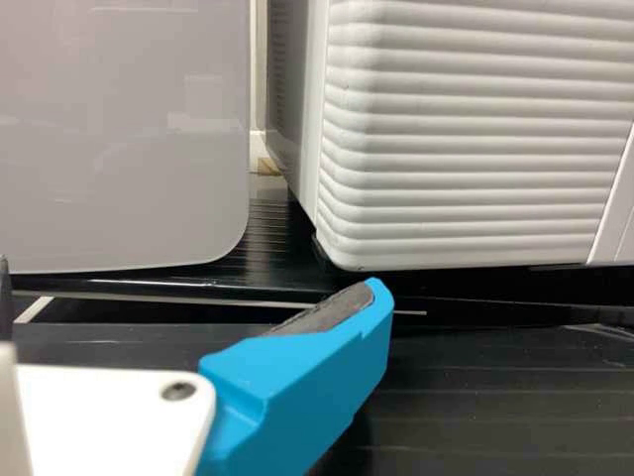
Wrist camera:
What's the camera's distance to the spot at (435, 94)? 21.8 centimetres
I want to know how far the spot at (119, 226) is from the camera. 27.2 centimetres
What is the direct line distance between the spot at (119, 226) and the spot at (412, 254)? 17.6 centimetres
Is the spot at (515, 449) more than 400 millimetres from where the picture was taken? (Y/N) N
